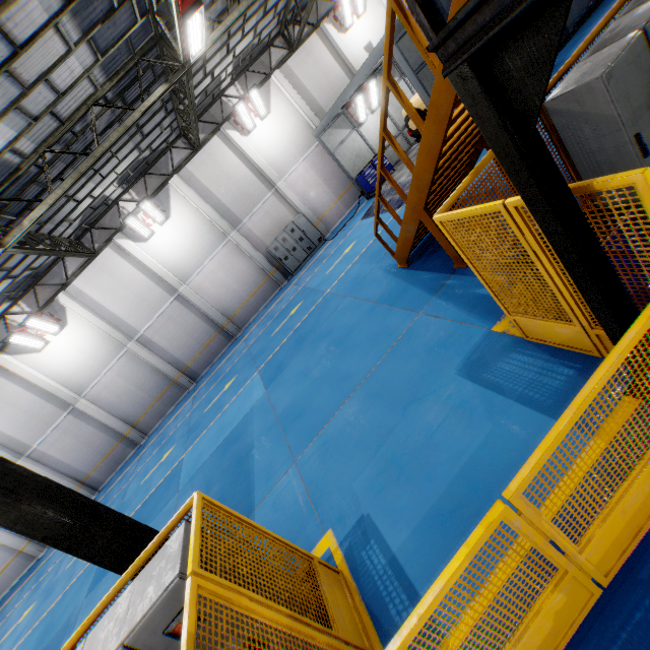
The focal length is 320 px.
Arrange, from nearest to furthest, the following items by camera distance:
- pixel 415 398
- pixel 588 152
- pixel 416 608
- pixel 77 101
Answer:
pixel 416 608
pixel 588 152
pixel 415 398
pixel 77 101

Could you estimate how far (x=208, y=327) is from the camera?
61.3 feet

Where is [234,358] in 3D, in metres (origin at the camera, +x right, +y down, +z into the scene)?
(-4.58, 1.66, 16.36)

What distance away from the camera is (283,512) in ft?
18.9

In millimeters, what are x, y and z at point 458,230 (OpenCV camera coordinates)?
(1494, -1063, 3637)

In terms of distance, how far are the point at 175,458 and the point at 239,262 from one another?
1071 cm

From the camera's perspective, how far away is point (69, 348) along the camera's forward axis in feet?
54.8

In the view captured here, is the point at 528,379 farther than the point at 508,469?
Yes

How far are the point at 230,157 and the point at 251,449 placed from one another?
51.3ft

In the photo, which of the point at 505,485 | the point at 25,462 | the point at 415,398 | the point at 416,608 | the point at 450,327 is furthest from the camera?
the point at 25,462

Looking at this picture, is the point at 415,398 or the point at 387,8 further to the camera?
the point at 415,398

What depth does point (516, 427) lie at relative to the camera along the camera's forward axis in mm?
3807

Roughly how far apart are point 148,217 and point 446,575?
19188mm

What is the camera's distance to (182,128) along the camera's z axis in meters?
15.7

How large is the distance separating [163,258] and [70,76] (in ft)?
32.1

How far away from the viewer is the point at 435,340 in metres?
5.92

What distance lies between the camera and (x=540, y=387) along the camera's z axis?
3.91 m

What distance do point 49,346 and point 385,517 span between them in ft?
62.8

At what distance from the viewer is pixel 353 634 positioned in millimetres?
3346

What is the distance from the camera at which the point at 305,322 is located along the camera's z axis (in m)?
12.0

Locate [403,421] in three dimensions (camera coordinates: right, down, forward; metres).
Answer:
(1.25, 1.54, 5.14)

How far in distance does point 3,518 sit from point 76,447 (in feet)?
57.8

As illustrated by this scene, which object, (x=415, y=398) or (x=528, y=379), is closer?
(x=528, y=379)
